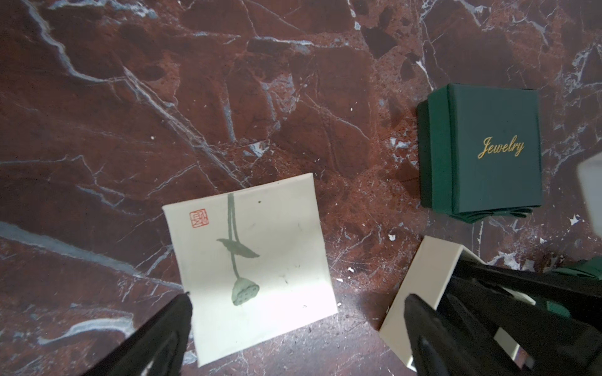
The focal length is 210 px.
**Question:** After a 2 inches push forward along its pointing axis, is the end effector still shy of the green Jewelry box @ 479,153? (Y/N)
**Answer:** Y.

**Question:** After a 0.9 inches push forward along its pointing axis, is the end effector still shy of the cream lift-off lid box @ 247,239? (Y/N)
**Answer:** Y.

**Question:** Give me the in-plane correction for aiming the gripper at the green Jewelry box @ 479,153. A rough figure will do. Say it as you would aloud.
**Answer:** Right five inches, up two inches.

**Question:** Is the pointing axis of your fingers within 2 inches of the cream lift-off lid box @ 247,239? (Y/N)
**Answer:** Y.

